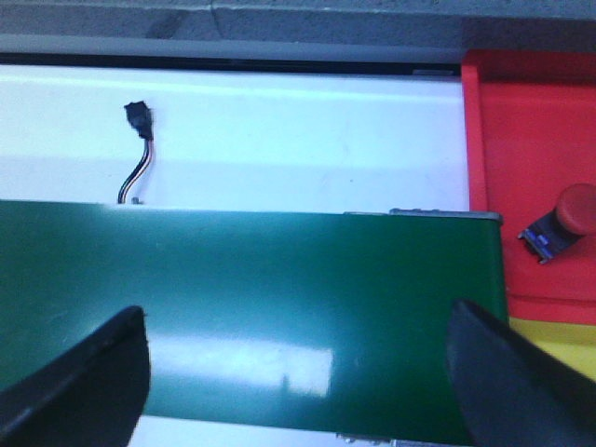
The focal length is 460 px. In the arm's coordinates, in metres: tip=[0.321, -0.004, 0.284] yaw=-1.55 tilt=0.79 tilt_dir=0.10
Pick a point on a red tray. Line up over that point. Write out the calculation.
Red tray: pixel (531, 101)
Where the gripper would land: (332, 389)
Gap right in the picture ≈ 0.198 m
Gap up in the picture ≈ 0.253 m
Picture right, in the arm's axes = (cos(yaw), sin(yaw)) = (cos(-1.55), sin(-1.55)) = (0.021, -1.000)
Picture up, in the arm's axes = (-sin(yaw), cos(yaw)) = (1.000, 0.021)
Move = gap right × picture right + gap up × picture up = 0.198 × (0.021, -1.000) + 0.253 × (1.000, 0.021) = (0.257, -0.193) m
Goal = tip + move = (0.321, -0.004) + (0.257, -0.193) = (0.578, -0.197) m
Length of the move = √(0.257² + (-0.193)²) = 0.321 m
Already lined up (within 0.02 m)? 0.321 ≥ 0.02, so no
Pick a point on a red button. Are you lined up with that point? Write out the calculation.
Red button: pixel (575, 204)
Where the gripper would land: (332, 389)
Gap right in the picture ≈ 0.172 m
Gap up in the picture ≈ 0.113 m
Picture right, in the arm's axes = (cos(yaw), sin(yaw)) = (cos(-1.55), sin(-1.55)) = (0.021, -1.000)
Picture up, in the arm's axes = (-sin(yaw), cos(yaw)) = (1.000, 0.021)
Move = gap right × picture right + gap up × picture up = 0.172 × (0.021, -1.000) + 0.113 × (1.000, 0.021) = (0.117, -0.170) m
Goal = tip + move = (0.321, -0.004) + (0.117, -0.170) = (0.438, -0.174) m
Length of the move = √(0.117² + (-0.170)²) = 0.206 m
Lined up (within 0.02 m)? 0.206 ≥ 0.02, so no
